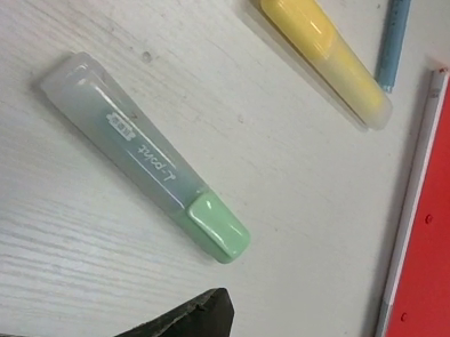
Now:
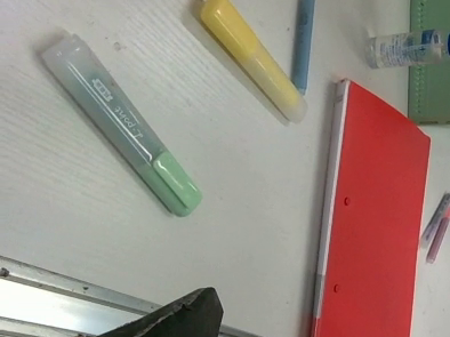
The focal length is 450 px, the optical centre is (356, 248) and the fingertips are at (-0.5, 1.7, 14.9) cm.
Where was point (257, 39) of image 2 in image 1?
[334, 29]
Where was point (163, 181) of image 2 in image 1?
[201, 229]
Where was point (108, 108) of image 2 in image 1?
[128, 149]
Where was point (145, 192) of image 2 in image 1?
[180, 237]
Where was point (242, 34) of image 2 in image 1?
[315, 25]
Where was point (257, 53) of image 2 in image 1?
[333, 47]
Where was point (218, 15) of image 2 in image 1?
[283, 3]
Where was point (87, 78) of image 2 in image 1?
[100, 113]
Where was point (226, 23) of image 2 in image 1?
[294, 12]
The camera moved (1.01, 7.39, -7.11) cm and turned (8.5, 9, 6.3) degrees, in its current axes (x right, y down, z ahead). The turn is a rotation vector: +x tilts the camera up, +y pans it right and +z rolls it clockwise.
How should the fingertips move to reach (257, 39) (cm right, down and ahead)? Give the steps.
Same point in image 1: (334, 29)
Lens distortion: small
Corrected for the turn = (334, 29) rotated by (-8.5, -9, -6.3) degrees = (246, 110)
Parallax in y = 110 - 39 = 71 px
Pixels from centre = 110 - 248 = -138 px
Depth = (focal length * move down - pixels from centre * move ahead) / parallax = (450 * 7.39 - (-138) * (-7.11)) / 71 = (3325.5 - 981.18) / 71 = 2344.32 / 71 = 33.0 cm
Right of the camera ≈ -7.4 cm
Down from the camera ≈ -15.5 cm
Offset = (right, down, depth) - fingertips = (-7.4, -15.5, 33.0) - (-0.5, 1.7, 14.9) = (-6.9, -17.2, 18.1) cm
If I closed now, would that point be between the fingertips? no
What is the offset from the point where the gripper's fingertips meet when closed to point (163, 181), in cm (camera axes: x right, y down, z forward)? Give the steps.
Same point in image 1: (201, 229)
Lens distortion: small
Corrected for the turn = (201, 229) rotated by (-8.5, -9, -6.3) degrees = (118, 320)
Parallax in y = 320 - 181 = 139 px
Pixels from centre = 320 - 248 = 72 px
Depth = (focal length * move down - pixels from centre * move ahead) / parallax = (450 * 7.39 - 72 * (-7.11)) / 139 = (3325.5 - (-511.92)) / 139 = 3837.42 / 139 = 27.6 cm
Right of the camera = (x - centre x) * depth / focal length = (163 - 356) * 27.6 / 450 = -11.8 cm
Down from the camera = (y - centre y) * depth / focal length = (181 - 248) * 27.6 / 450 = -4.1 cm
Offset = (right, down, depth) - fingertips = (-11.8, -4.1, 27.6) - (-0.5, 1.7, 14.9) = (-11.3, -5.8, 12.7) cm
If I closed now, would that point be between the fingertips? no
